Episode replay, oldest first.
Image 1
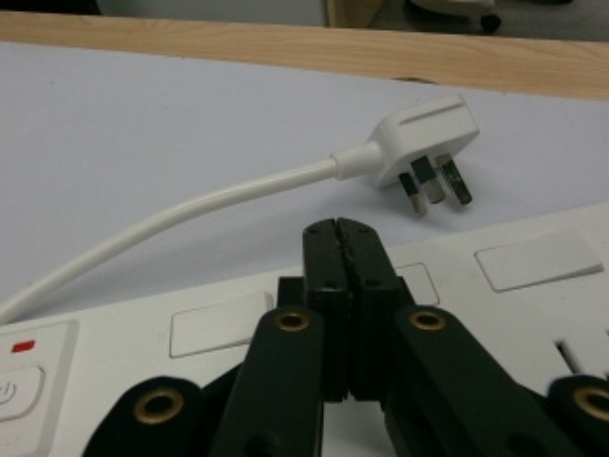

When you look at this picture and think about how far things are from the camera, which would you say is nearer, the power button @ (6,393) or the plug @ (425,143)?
power button
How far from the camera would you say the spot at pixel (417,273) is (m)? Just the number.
0.115
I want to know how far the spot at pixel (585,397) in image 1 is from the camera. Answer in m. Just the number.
0.055
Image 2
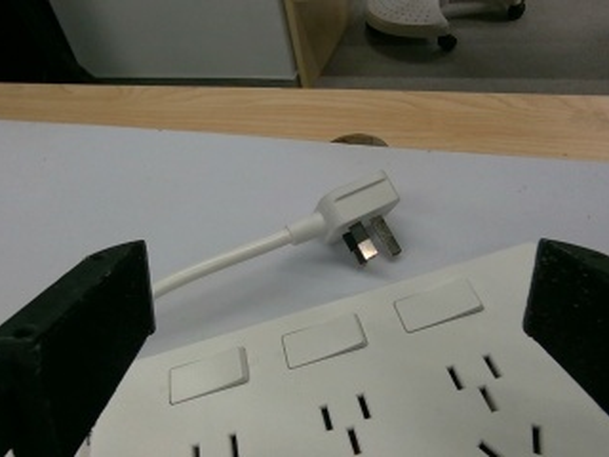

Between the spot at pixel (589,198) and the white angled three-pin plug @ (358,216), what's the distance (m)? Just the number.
0.119
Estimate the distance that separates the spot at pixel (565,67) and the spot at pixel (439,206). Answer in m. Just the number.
1.451
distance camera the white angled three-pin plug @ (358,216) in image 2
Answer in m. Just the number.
0.183
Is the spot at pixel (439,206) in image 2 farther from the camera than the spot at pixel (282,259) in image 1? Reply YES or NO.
YES
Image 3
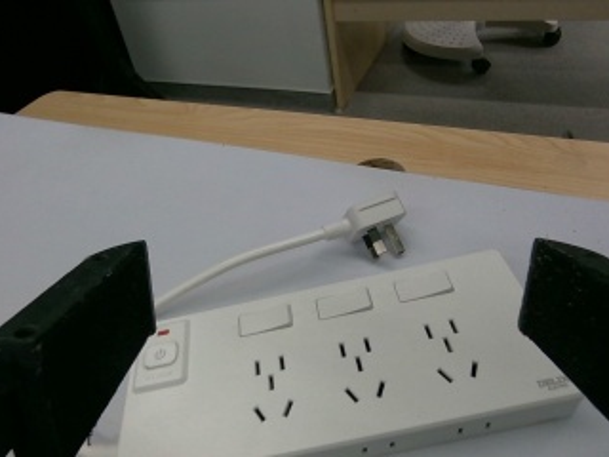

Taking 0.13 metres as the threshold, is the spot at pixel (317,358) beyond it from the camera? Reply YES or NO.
YES
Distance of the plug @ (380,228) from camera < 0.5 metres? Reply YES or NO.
YES
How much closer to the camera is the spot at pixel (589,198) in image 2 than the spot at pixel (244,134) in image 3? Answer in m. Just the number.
0.247
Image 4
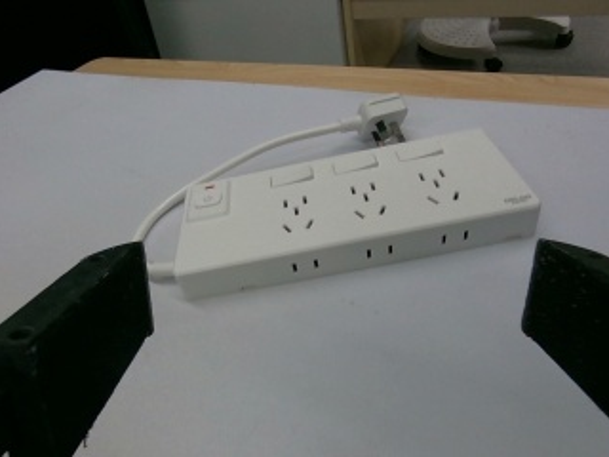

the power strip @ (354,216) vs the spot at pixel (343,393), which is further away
power strip @ (354,216)
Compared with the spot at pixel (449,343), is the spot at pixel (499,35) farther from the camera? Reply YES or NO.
YES
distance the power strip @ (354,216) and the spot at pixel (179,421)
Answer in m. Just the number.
0.144
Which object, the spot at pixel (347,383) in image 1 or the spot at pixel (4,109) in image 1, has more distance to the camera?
spot at pixel (4,109) in image 1
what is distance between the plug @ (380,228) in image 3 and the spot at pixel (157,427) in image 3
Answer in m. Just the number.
0.169
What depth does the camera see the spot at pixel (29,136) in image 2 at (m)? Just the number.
0.352
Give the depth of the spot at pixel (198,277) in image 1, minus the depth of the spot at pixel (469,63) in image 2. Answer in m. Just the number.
-1.291
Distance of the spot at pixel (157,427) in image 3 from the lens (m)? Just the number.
0.195
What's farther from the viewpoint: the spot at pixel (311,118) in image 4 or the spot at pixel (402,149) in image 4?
spot at pixel (311,118) in image 4
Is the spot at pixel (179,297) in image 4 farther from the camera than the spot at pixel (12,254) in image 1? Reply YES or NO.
YES
